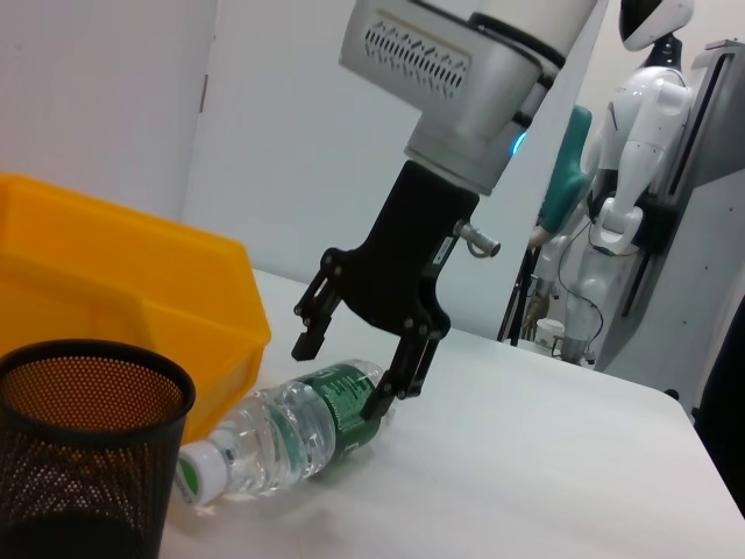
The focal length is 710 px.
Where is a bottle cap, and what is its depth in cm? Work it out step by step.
Position in the image: (200, 480)
Opposite edges: (196, 504), (208, 440)
Apparent size = √((208 - 196)² + (504 - 440)²) = 65 px
Real size ≈ 3.3 cm
Depth = focal length · real size / apparent size = 710 · 3.3 / 65 = 36.0 cm
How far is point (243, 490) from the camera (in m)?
0.40
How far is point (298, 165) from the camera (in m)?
0.81
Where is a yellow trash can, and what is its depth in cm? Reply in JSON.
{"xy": [94, 296], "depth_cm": 37.1}
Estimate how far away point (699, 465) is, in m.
0.62
